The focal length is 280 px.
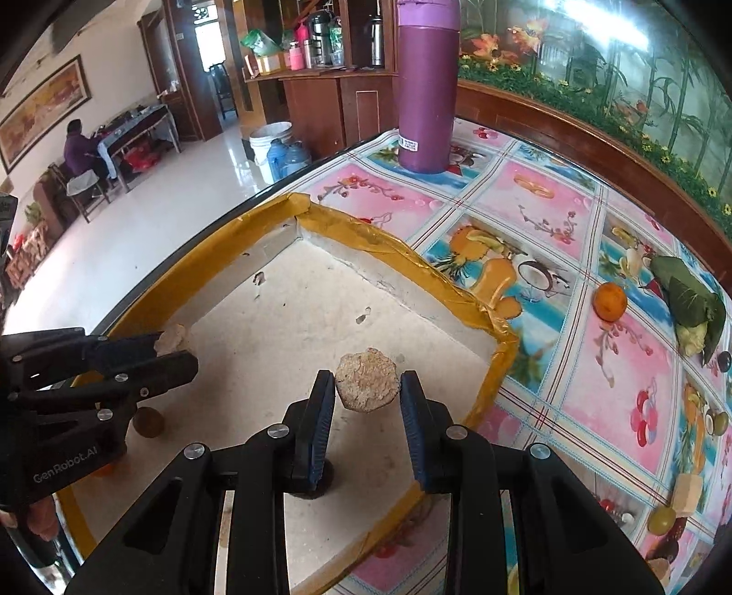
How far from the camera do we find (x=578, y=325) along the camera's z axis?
16.9cm

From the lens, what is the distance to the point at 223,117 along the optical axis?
2.942 metres

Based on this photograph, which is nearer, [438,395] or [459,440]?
[459,440]

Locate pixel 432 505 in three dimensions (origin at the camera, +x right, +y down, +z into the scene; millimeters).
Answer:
(36, 104, 116)

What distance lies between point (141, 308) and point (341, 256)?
14.6cm

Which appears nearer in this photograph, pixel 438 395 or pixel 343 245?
pixel 438 395

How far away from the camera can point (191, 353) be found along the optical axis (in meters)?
0.131

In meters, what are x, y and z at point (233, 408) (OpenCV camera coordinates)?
(-0.079, 0.062, 0.149)

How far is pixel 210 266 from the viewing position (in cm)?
17.1

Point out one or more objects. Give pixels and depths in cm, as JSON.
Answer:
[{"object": "tall purple flask", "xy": [427, 87], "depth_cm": 21.2}, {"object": "fruit-print cloth", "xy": [595, 402], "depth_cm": 13.4}]

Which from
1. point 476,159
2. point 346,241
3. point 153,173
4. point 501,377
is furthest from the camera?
point 153,173

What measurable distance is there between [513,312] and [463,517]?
0.537ft

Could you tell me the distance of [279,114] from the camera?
5.150ft

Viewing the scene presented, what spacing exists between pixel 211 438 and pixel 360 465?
0.091 m

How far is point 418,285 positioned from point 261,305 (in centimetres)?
10.8

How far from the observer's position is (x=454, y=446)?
0.231 feet

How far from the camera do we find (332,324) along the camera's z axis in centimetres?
17.8

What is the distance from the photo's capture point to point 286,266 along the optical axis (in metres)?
0.205
